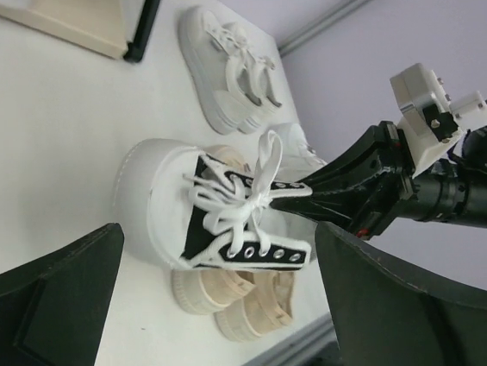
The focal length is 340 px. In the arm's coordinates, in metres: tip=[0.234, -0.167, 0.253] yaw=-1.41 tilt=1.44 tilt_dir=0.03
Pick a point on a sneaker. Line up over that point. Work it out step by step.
Sneaker: pixel (196, 235)
Where the gripper would land: (36, 303)
Gap right in the picture ~ 0.052 m
Gap up in the picture ~ 0.034 m
Picture right, in the arm's axes = (cos(yaw), sin(yaw)) = (cos(-1.41), sin(-1.41)) = (0.160, -0.987)
Picture up, in the arm's axes = (-sin(yaw), cos(yaw)) = (0.987, 0.160)
Move = gap right * picture right + gap up * picture up = 0.052 * (0.160, -0.987) + 0.034 * (0.987, 0.160) = (0.042, -0.046) m
Goal = tip + move = (0.234, -0.167) + (0.042, -0.046) = (0.276, -0.213) m
Distance to move = sqrt(0.042**2 + (-0.046)**2) = 0.062 m
Already lined up (within 0.02 m)? 0.062 >= 0.02, so no
